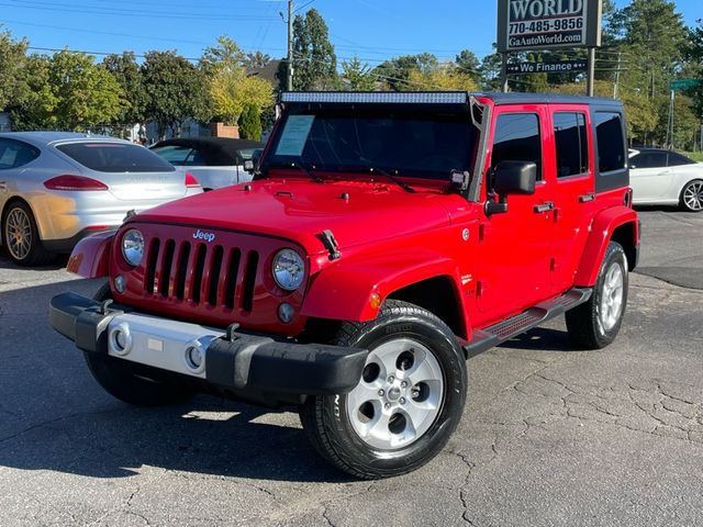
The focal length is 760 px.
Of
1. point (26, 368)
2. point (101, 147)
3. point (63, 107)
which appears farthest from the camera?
point (63, 107)

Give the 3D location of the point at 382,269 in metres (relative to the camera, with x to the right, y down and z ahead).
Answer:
(0.14, 0.03, 3.42)

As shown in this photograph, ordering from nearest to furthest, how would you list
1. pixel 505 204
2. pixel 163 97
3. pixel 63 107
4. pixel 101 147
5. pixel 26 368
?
1. pixel 505 204
2. pixel 26 368
3. pixel 101 147
4. pixel 63 107
5. pixel 163 97

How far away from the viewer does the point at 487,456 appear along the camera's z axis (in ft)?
12.9

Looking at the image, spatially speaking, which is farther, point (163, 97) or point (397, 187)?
point (163, 97)

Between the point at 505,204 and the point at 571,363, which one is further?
the point at 571,363

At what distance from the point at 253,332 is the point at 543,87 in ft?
191

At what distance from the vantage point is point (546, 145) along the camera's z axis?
16.6ft

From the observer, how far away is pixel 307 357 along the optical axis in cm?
314

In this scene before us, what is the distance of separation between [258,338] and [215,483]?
838 millimetres

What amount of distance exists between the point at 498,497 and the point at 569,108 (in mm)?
3081

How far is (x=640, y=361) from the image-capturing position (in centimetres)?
567

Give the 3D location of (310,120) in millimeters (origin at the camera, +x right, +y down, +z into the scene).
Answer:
(-272, -948, 5004)

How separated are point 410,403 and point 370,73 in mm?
51557

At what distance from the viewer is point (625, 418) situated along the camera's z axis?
4.50 meters

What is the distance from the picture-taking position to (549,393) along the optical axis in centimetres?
493

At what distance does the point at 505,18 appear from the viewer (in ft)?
70.4

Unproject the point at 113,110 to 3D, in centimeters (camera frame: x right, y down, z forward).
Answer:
(-1454, -937, 4628)

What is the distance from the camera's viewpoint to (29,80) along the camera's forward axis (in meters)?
41.9

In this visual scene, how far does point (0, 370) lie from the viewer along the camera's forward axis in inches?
207

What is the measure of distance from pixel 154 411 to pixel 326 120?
212 centimetres

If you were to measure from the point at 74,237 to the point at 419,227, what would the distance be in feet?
17.9

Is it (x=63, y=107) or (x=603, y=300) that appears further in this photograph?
(x=63, y=107)
